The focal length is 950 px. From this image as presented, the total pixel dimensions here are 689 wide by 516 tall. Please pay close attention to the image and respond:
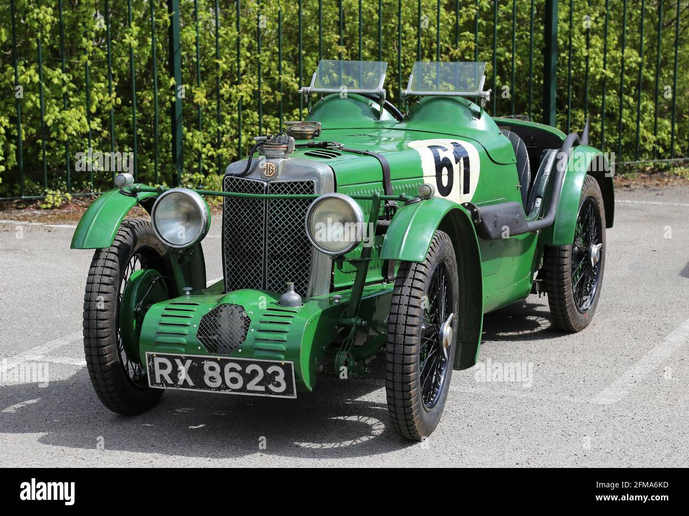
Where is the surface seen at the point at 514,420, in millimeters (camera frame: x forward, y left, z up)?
(4360, -778, -742)

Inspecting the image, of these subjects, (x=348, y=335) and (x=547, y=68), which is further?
(x=547, y=68)

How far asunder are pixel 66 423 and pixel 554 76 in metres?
8.17

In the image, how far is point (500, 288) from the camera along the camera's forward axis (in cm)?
525

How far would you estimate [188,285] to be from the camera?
4558 mm

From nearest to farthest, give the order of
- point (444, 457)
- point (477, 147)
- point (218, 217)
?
1. point (444, 457)
2. point (477, 147)
3. point (218, 217)

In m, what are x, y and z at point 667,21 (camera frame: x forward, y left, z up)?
(12.56, -4.26, 3.12)

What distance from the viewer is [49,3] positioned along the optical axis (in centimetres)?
950

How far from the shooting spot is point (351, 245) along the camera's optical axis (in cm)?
397

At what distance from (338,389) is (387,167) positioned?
115 centimetres

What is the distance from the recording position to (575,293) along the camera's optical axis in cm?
595

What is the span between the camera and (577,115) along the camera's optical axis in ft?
38.9

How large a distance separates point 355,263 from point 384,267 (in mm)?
446

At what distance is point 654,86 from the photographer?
1242 cm

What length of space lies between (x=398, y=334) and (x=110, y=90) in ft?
21.8

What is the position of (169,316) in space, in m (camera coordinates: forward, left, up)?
(4.04, 0.74, -0.25)

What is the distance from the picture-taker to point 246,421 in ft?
14.3

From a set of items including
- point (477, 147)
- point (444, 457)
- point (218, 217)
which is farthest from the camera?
point (218, 217)

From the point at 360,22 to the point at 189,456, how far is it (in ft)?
23.5

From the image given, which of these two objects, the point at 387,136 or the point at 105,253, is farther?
the point at 387,136

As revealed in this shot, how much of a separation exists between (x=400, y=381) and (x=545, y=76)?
8015 millimetres

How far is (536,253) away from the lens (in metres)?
5.67
